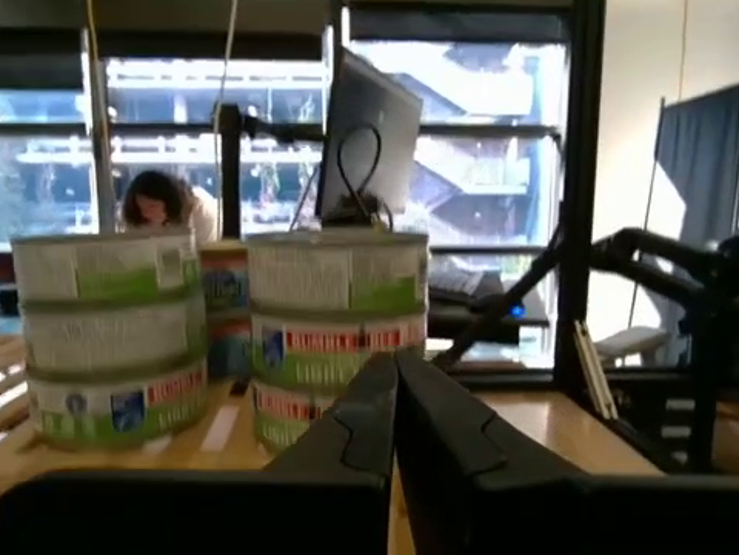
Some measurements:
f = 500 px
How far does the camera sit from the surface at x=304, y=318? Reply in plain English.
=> The camera sees the surface at x=304, y=318 at a depth of 19.6 cm.
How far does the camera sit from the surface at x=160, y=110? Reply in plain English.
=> The camera sees the surface at x=160, y=110 at a depth of 312.4 cm.
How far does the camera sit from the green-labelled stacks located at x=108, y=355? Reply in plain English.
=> The camera sees the green-labelled stacks located at x=108, y=355 at a depth of 20.7 cm.
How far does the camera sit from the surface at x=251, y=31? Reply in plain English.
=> The camera sees the surface at x=251, y=31 at a depth of 321.9 cm.
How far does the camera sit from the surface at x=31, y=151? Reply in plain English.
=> The camera sees the surface at x=31, y=151 at a depth of 298.0 cm.
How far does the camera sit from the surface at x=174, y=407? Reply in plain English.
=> The camera sees the surface at x=174, y=407 at a depth of 22.8 cm.
